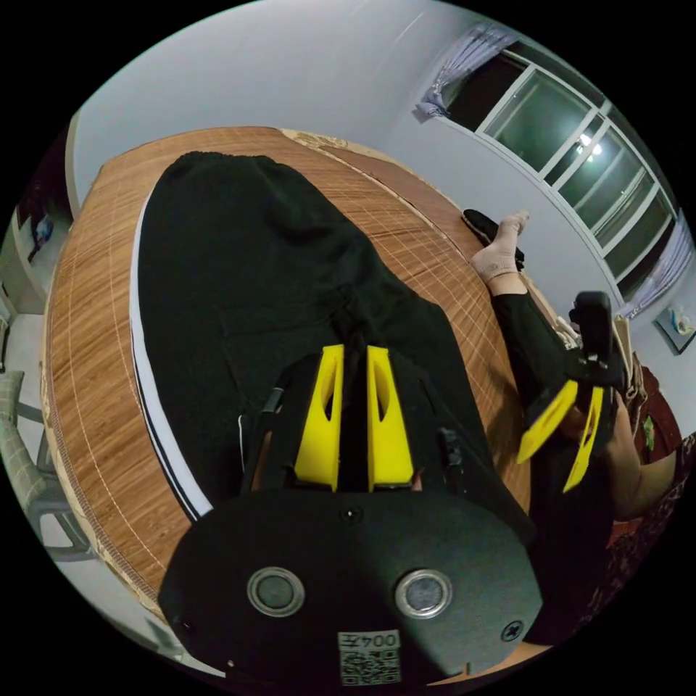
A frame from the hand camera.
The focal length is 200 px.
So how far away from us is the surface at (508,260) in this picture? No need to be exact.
46 cm
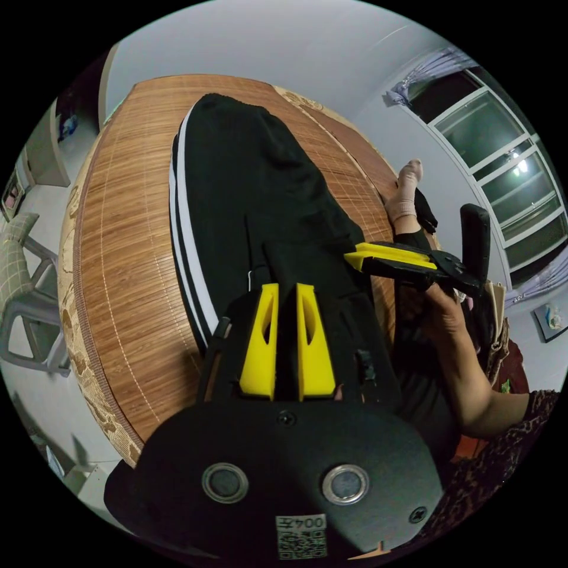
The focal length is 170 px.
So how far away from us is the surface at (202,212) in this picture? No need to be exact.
20 cm
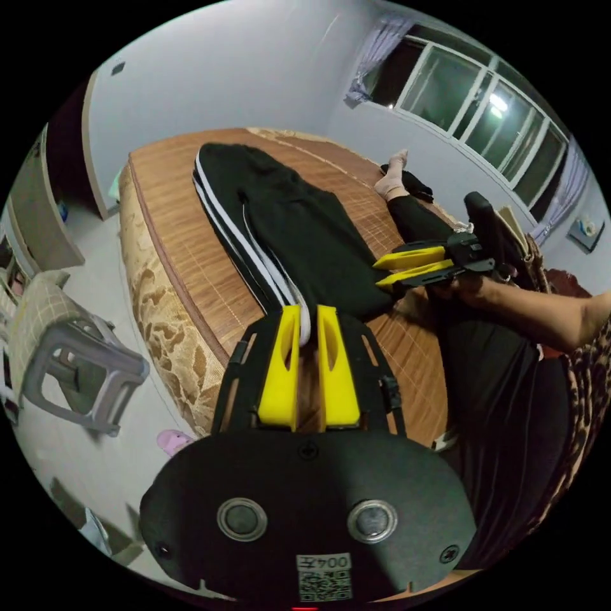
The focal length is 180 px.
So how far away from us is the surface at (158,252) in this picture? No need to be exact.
27 cm
